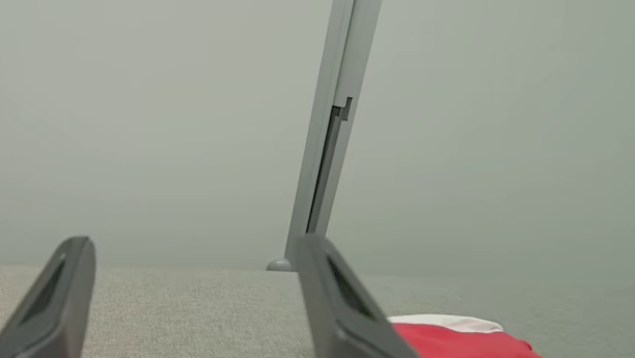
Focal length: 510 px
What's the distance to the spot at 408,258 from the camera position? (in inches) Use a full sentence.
From the viewpoint of this photo, the spot at 408,258 is 35.2 inches away.
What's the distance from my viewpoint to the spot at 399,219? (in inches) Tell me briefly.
The scene depth at the spot at 399,219 is 34.0 inches.
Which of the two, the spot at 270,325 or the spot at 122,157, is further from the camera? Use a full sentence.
In terms of distance to the camera, between the spot at 270,325 and the spot at 122,157 the larger belongs to the spot at 122,157.
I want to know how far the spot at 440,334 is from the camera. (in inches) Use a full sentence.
From where the picture was taken, the spot at 440,334 is about 14.1 inches away.
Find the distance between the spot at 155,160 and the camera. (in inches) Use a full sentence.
The spot at 155,160 has a depth from the camera of 26.9 inches.
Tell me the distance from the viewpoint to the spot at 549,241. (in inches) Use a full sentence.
Looking through the camera, the spot at 549,241 is about 37.8 inches away.
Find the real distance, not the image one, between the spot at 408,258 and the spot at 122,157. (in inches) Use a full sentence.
The Euclidean distance from the spot at 408,258 to the spot at 122,157 measures 19.7 inches.
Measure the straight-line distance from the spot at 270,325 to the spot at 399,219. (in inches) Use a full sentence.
The 3D distance between the spot at 270,325 and the spot at 399,219 comes to 19.7 inches.
